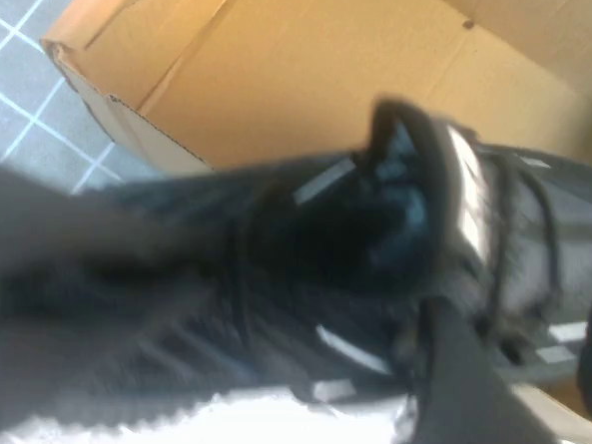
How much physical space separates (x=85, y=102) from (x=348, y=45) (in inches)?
6.95

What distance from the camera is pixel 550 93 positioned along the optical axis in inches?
15.99

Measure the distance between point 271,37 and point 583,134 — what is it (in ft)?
0.711

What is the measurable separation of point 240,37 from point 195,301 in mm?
290

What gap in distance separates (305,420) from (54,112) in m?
0.246

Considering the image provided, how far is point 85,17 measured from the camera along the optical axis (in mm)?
261

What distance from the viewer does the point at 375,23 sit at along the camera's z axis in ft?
1.328

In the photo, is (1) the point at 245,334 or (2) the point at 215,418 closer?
(1) the point at 245,334

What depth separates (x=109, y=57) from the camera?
293 mm

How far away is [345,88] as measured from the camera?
1.296 feet

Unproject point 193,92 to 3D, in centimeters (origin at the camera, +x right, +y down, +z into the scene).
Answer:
(-6.6, -8.3, 38.6)

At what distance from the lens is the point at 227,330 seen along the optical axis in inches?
5.84

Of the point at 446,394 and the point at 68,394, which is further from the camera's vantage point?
the point at 68,394

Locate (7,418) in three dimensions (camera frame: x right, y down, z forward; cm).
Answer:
(-4.9, 3.3, 10.3)

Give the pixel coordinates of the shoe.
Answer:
[381, 208]

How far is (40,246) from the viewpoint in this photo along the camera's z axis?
0.364ft

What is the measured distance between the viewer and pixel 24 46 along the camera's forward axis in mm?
386

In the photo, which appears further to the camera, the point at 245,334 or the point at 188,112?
the point at 188,112
